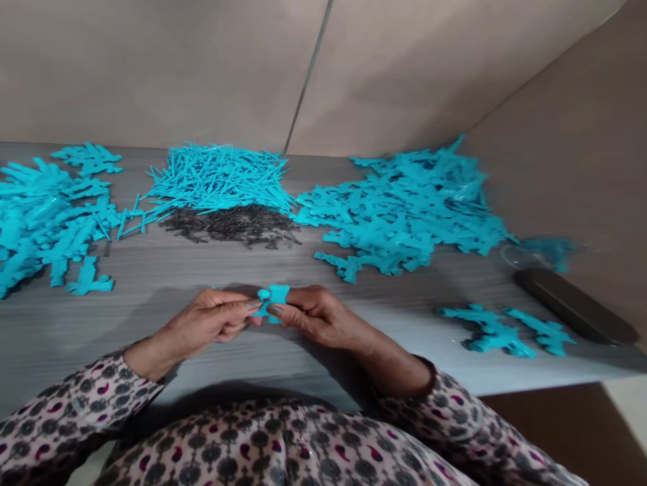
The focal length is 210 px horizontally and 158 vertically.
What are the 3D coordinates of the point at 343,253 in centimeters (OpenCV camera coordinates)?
(3.2, 2.4, 40.1)

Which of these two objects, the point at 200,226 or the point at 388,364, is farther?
the point at 200,226

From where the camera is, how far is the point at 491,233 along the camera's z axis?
54.0cm

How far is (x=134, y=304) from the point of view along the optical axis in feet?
0.735

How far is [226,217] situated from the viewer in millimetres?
355

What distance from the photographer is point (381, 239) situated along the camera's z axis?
41.3cm

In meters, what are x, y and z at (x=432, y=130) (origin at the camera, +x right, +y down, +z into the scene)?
(0.237, -0.345, 0.601)

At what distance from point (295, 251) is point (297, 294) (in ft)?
0.509

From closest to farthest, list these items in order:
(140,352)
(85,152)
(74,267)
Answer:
(140,352), (74,267), (85,152)

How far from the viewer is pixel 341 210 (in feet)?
1.449

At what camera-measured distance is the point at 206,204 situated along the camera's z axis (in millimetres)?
355

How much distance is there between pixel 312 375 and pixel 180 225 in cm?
34.8

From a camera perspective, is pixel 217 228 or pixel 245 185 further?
pixel 245 185

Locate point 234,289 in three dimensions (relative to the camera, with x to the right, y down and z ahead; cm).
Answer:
(-12.6, 9.2, 28.9)

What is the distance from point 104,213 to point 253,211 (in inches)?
10.57

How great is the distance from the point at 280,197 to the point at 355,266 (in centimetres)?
22.1

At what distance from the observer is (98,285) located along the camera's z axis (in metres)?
0.213

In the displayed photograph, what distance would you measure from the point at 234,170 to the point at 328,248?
276 mm

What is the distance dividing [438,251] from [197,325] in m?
0.451

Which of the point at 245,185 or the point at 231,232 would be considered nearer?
the point at 231,232

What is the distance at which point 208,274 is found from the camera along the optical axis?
289 millimetres

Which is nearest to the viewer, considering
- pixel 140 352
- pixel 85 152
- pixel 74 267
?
pixel 140 352

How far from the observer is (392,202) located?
0.504 metres
